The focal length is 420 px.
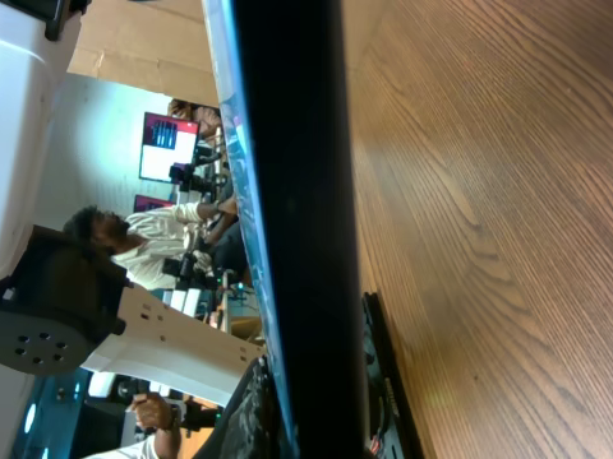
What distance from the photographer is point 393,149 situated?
592mm

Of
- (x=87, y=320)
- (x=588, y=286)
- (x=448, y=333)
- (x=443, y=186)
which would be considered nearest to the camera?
(x=588, y=286)

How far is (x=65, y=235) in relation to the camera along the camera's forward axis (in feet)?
1.202

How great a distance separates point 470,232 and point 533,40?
0.188 m

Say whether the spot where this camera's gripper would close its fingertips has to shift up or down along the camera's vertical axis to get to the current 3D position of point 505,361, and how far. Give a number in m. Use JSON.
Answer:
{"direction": "down", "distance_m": 0.081}

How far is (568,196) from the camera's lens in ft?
1.077

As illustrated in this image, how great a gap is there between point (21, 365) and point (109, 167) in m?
3.365

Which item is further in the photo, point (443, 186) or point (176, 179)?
point (176, 179)

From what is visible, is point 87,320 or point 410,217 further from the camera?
point 410,217

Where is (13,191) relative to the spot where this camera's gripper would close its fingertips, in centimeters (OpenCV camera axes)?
(-20.2, -6.1, 18.7)

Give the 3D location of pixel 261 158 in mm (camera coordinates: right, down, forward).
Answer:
(-5, -8, 44)

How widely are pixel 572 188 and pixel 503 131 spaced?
0.099 meters

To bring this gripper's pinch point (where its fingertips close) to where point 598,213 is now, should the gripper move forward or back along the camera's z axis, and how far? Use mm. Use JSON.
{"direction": "forward", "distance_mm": 210}

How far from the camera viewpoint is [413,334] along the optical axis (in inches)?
19.42

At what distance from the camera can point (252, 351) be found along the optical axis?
0.433 meters

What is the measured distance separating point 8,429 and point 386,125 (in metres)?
4.284

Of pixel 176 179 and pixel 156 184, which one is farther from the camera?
pixel 156 184

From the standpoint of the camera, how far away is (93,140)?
10.837 ft

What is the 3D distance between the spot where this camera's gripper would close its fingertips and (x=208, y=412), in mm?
1436

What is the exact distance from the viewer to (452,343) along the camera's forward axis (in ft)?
1.406

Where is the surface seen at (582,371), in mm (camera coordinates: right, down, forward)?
(198, 102, 300)

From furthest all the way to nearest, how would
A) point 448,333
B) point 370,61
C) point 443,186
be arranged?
point 370,61 > point 443,186 > point 448,333

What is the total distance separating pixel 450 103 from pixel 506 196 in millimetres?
152

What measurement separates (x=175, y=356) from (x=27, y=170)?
8.17 inches

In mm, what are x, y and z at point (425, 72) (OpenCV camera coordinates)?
(156, -206, 542)

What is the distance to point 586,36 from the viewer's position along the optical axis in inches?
13.05

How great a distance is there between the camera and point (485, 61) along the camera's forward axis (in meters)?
0.438
